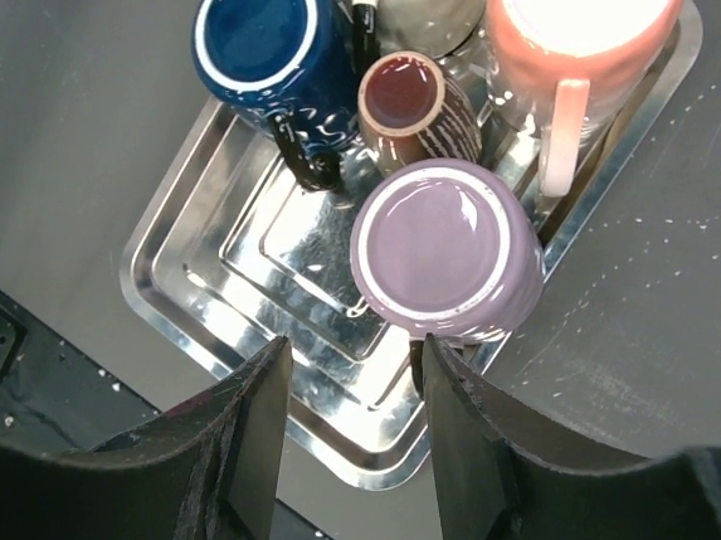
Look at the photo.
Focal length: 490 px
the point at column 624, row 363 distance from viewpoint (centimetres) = 28
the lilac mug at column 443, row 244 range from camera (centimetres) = 22
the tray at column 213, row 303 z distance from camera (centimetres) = 35
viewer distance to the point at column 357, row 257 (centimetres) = 23
